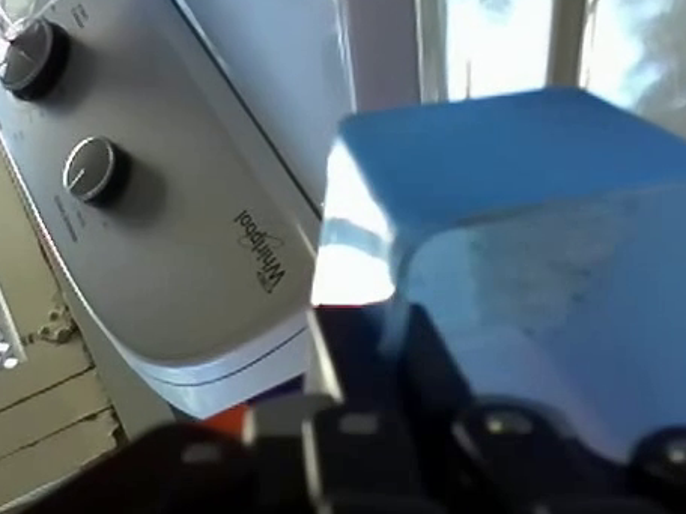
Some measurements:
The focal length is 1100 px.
**Give me the depth of the spot at <77, 227>.**
about 80.8 cm

**If I'm looking through this camera, how far away is the spot at <8, 133>?**
about 89.8 cm

**The spot at <352, 361> vs the spot at <351, 501>, which is nearer the lens?**
the spot at <351, 501>

